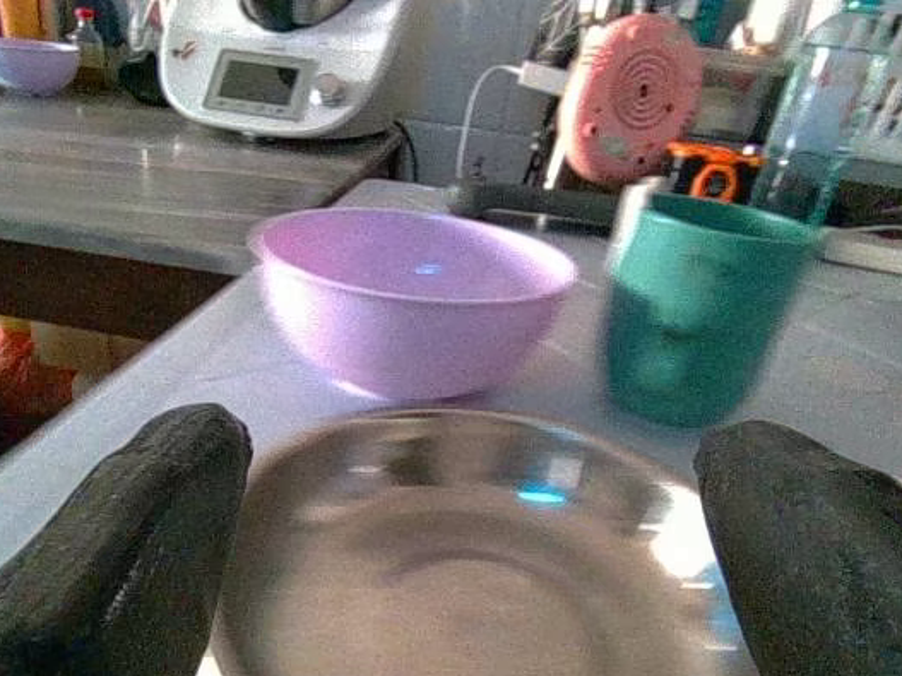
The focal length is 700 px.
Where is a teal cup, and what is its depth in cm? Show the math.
Pixel: (706, 272)
Edge pixels: (614, 270), (769, 341)
Apparent size = √((769 - 614)² + (341 - 270)²) = 170 px
Real size ≈ 6.8 cm
Depth = focal length · real size / apparent size = 700 · 6.8 / 170 = 28.0 cm
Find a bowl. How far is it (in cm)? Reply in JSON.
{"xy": [409, 303], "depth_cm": 24.2}
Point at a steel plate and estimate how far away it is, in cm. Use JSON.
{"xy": [474, 625], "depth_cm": 19.9}
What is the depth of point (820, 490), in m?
0.075
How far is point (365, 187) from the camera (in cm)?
68.1
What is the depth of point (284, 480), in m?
0.216
